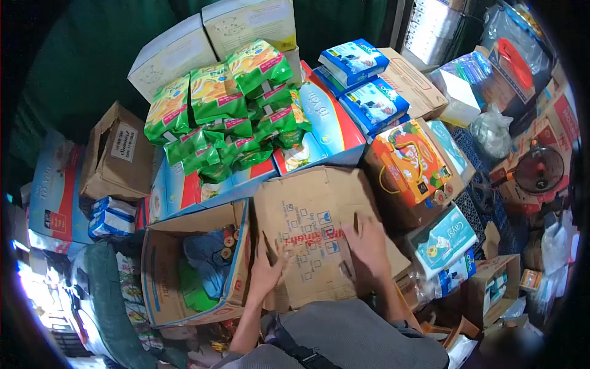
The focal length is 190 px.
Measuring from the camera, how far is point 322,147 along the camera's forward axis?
22.40 inches

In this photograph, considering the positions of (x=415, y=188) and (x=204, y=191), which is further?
(x=204, y=191)

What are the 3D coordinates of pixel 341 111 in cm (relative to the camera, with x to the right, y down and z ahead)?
(14.9, -24.2, 60.0)

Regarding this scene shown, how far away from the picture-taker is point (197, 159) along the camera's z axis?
1.393 feet

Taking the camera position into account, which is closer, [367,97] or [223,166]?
[223,166]

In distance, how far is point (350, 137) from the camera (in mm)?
569

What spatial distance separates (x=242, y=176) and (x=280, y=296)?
375 millimetres

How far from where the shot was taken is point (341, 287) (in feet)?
1.445

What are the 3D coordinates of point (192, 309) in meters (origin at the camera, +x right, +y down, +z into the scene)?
(-0.448, 0.537, 0.575)

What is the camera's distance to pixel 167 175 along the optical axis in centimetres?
60.1

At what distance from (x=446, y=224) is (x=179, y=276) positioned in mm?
1111

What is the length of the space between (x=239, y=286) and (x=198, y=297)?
0.366m

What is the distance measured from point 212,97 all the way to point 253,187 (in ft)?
1.066

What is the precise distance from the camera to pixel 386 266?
40.1 cm

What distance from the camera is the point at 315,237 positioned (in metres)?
0.496

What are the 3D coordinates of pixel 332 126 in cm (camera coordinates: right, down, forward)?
(11.5, -18.6, 59.5)

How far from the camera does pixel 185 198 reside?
56.1cm

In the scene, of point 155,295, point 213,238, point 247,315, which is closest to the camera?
point 247,315

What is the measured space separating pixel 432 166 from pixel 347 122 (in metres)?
0.324

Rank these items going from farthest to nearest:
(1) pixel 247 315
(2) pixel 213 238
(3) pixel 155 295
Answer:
1. (2) pixel 213 238
2. (3) pixel 155 295
3. (1) pixel 247 315

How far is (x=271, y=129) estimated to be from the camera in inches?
17.14

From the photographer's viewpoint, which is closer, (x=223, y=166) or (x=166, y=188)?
(x=223, y=166)

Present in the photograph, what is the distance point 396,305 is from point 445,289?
387 mm
